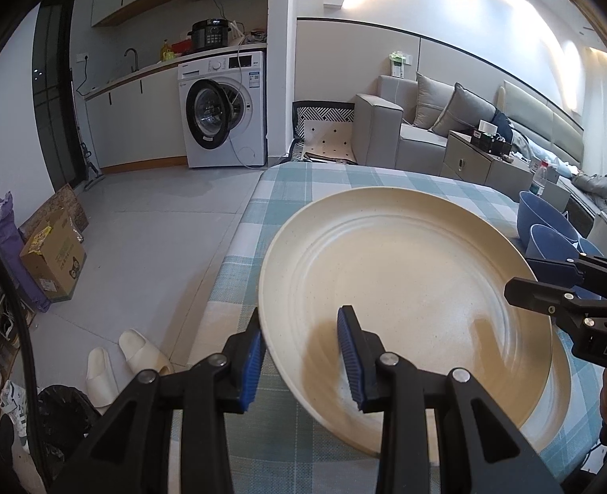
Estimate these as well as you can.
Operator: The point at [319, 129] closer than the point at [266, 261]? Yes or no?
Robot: No.
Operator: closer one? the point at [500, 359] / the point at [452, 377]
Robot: It looks like the point at [452, 377] is nearer.
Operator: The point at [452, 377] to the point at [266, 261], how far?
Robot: Estimated: 4.1 inches.
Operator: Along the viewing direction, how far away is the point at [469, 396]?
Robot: Approximately 2.0 inches.
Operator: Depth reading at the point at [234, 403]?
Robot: About 2.5 inches.
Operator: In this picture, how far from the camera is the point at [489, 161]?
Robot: Roughly 28.4 inches from the viewpoint.
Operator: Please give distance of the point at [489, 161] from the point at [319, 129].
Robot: It comes to 60.9 inches.
